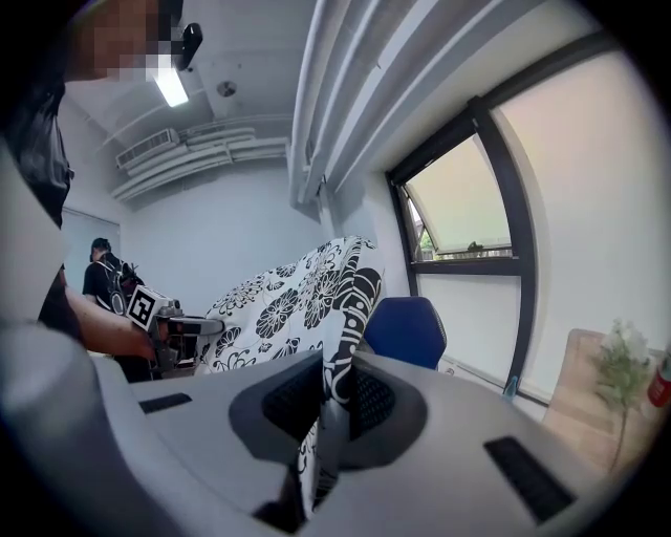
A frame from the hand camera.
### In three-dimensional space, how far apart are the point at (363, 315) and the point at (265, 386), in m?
About 0.068 m, straight-line.

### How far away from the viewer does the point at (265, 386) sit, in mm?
Approximately 60 mm.

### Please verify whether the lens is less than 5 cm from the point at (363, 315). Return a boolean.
False

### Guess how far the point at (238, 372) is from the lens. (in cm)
It's about 6.6 cm away.

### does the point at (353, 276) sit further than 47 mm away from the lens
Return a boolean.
True

